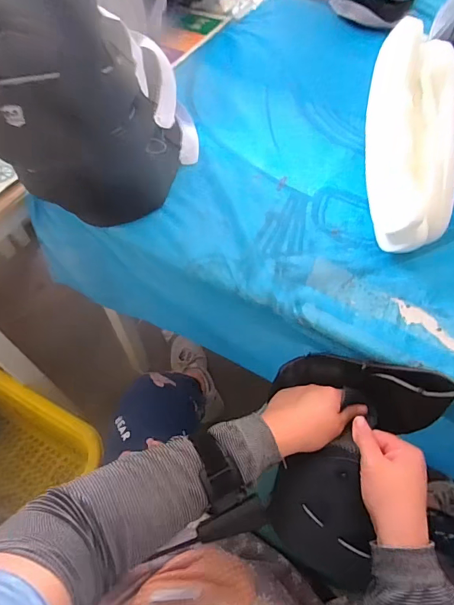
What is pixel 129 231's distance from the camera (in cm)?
54.7

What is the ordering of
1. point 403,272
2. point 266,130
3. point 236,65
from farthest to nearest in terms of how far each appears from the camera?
point 236,65 → point 266,130 → point 403,272

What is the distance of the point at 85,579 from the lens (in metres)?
0.315

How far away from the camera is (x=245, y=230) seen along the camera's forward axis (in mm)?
551

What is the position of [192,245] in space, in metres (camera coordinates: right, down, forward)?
(-0.046, -0.076, 0.533)

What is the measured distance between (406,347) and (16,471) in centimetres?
108.8

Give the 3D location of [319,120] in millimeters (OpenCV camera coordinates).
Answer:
(159, -310, 680)

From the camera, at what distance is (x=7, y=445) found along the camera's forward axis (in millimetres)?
1120

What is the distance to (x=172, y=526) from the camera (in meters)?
0.367

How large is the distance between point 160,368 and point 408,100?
101.7 centimetres

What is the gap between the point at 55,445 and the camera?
1.149 meters

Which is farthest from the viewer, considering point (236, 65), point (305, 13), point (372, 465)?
point (305, 13)

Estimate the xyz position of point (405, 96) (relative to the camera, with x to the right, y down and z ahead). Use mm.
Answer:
(220, -255, 491)

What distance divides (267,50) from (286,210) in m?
0.429

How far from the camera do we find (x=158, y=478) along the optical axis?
0.374 meters

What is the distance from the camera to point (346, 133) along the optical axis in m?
0.657

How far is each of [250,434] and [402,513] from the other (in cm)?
15.9

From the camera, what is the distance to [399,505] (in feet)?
1.268

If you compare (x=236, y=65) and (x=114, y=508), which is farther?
(x=236, y=65)

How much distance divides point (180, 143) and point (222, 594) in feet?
1.987

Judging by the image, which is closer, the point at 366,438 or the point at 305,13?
the point at 366,438

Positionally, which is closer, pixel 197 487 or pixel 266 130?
pixel 197 487

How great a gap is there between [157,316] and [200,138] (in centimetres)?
30.9
